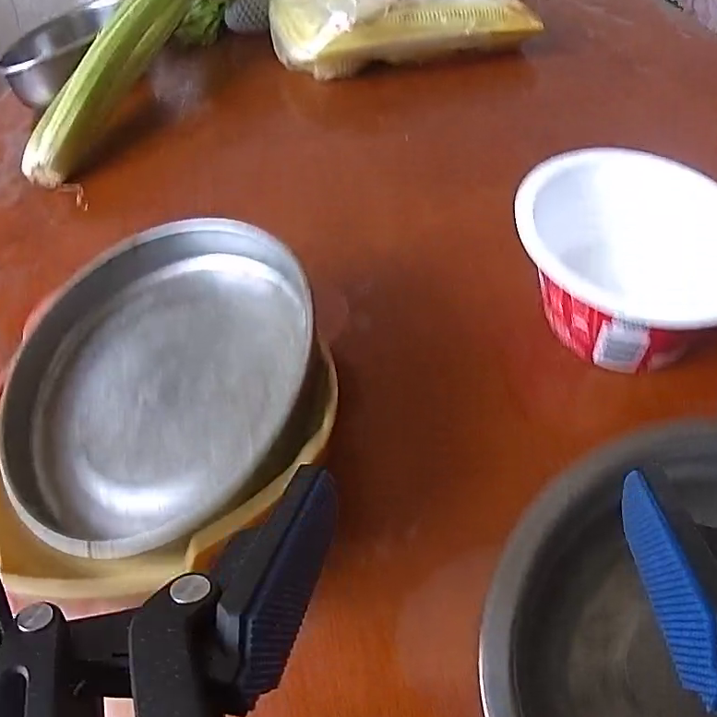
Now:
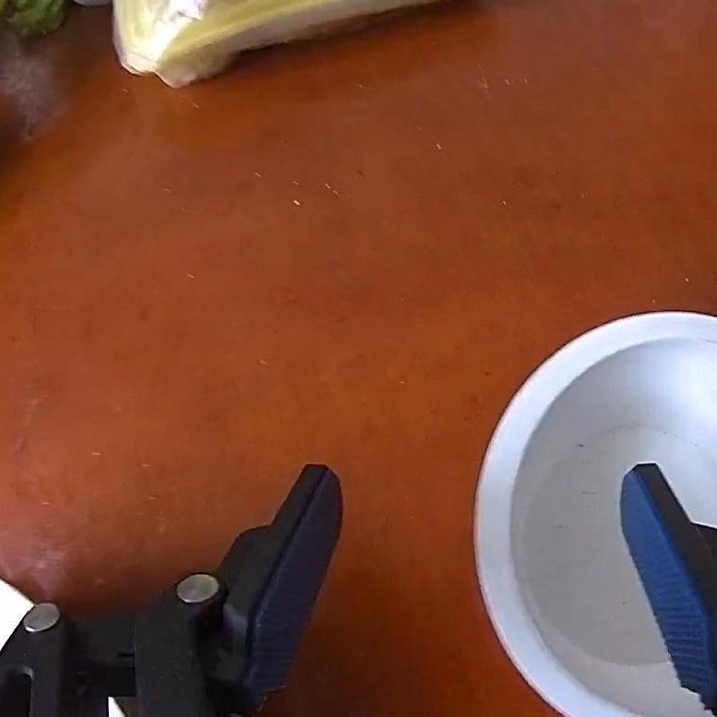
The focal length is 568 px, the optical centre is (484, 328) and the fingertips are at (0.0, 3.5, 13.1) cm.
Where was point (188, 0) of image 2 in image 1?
[343, 18]
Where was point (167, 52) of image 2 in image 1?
[324, 49]
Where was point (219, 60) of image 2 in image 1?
[353, 64]
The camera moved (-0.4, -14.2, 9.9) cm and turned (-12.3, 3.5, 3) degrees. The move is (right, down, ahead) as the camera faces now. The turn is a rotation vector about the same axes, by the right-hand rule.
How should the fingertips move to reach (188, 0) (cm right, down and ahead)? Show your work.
Same point in image 1: (343, 18)
Lens distortion: large, but it mostly cancels out here
With the camera's turn undone = (343, 18) rotated by (12.3, -3.5, -3) degrees = (256, -162)
Parallax in y = -162 - 0 = -162 px
Pixels from centre = -162 - 328 = -490 px
Depth = (focal length · move down - pixels from centre · move ahead) / parallax = (568 · (-14.2) - (-490) · 9.9) / (-162) = (-8065.6 - (-4851)) / (-162) = -3214.6 / (-162) = 19.8 cm
Right of the camera ≈ -13.2 cm
Down from the camera ≈ -14.7 cm
From the fingertips = (right, down, depth) - fingertips = (-13.2, -14.7, 19.8) - (0.0, 3.5, 13.1) = (-13.2, -18.2, 6.7) cm
If I closed now, would that point be between the fingertips? no
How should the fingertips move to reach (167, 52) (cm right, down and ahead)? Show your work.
Same point in image 1: (324, 49)
Lens distortion: large, but it mostly cancels out here
With the camera's turn undone = (324, 49) rotated by (12.3, -3.5, -3) degrees = (239, -120)
Parallax in y = -120 - 52 = -172 px
Pixels from centre = -120 - 328 = -448 px
Depth = (focal length · move down - pixels from centre · move ahead) / parallax = (568 · (-14.2) - (-448) · 9.9) / (-172) = (-8065.6 - (-4435.2)) / (-172) = -3630.4 / (-172) = 21.1 cm
Right of the camera ≈ -14.7 cm
Down from the camera ≈ -12.9 cm
From the fingertips = (right, down, depth) - fingertips = (-14.7, -12.9, 21.1) - (0.0, 3.5, 13.1) = (-14.7, -16.4, 8.0) cm
If I closed now, would that point be between the fingertips? no
